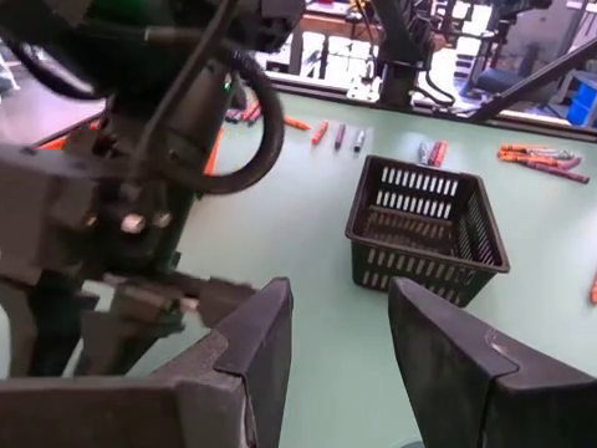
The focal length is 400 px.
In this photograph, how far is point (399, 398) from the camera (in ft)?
0.862

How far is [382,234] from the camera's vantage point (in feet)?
1.369

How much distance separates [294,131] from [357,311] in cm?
39.9

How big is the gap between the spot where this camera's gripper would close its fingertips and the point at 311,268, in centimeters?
27.2

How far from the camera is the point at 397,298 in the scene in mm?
97

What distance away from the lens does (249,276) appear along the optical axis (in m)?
0.360

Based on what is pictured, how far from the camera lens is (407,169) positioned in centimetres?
41.8

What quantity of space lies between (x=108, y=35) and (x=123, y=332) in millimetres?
123

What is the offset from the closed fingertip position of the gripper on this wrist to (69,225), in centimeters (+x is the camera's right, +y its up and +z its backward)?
(-9.3, 1.9, -3.5)

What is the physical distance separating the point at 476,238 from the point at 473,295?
6.0cm

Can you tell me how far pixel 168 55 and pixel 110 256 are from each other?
8.4cm

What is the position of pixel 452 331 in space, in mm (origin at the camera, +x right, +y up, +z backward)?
(28, -20, -72)

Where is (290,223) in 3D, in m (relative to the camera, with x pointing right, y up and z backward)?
(-0.008, 0.001, -0.431)

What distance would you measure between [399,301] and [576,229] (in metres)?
0.491

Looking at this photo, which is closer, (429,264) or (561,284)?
(429,264)

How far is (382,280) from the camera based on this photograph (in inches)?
13.03

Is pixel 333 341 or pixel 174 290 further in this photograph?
pixel 333 341

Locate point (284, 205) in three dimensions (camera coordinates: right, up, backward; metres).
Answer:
(-0.016, 0.020, -0.458)

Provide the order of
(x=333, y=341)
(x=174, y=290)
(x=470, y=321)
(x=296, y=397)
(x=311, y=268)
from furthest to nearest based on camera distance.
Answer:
(x=311, y=268)
(x=333, y=341)
(x=296, y=397)
(x=174, y=290)
(x=470, y=321)

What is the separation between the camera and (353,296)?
1.129ft

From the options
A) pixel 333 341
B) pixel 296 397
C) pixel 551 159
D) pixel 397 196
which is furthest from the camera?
pixel 551 159

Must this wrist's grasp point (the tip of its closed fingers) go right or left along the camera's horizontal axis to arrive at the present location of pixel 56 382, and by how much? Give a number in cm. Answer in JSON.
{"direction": "left", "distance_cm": 3.4}

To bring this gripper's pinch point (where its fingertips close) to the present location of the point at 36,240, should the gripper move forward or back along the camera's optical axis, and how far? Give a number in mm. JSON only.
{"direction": "forward", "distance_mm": 33}

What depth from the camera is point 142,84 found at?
0.167 m

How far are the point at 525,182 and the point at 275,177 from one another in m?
0.366

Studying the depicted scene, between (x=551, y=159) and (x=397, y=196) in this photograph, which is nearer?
(x=397, y=196)

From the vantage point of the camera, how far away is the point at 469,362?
0.208ft
